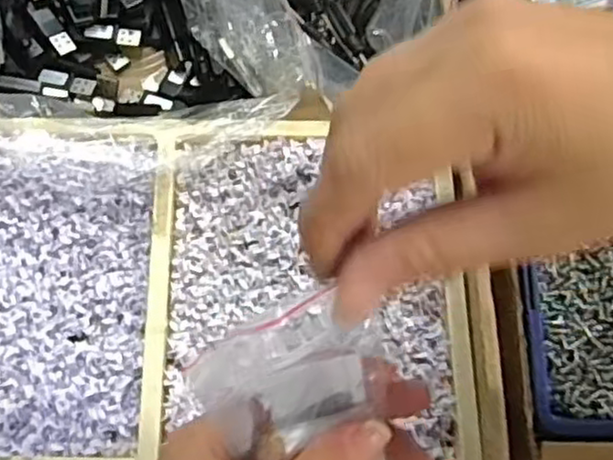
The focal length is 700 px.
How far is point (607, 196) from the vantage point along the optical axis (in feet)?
0.561

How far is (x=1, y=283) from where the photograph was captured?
358 mm

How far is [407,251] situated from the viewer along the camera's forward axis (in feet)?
0.592

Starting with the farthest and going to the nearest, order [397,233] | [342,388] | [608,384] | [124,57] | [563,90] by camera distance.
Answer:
[124,57], [608,384], [342,388], [397,233], [563,90]

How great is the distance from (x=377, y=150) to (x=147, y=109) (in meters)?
0.279

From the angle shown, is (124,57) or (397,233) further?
(124,57)

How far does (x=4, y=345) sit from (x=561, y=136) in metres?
0.291

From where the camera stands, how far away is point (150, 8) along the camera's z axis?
43.6 cm

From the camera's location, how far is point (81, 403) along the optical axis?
35.1 cm

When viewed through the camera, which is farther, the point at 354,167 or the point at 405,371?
the point at 405,371

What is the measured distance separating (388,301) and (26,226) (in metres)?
0.201

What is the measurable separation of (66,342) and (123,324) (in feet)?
0.101

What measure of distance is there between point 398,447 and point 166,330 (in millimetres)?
153

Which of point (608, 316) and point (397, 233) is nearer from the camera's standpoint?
point (397, 233)

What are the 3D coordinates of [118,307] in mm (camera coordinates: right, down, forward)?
(-103, 42, 374)

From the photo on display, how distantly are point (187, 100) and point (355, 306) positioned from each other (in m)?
0.280

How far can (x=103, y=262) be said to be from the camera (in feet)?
1.259

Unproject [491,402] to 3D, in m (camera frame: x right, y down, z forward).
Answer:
(0.084, 0.080, 0.340)

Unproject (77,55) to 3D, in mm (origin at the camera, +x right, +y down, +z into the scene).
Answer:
(-148, -113, 433)

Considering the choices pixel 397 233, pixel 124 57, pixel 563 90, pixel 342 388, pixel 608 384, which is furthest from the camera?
pixel 124 57

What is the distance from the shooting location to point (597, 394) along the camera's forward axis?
0.357 metres

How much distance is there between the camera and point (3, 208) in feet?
1.218

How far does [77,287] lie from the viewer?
0.378 meters
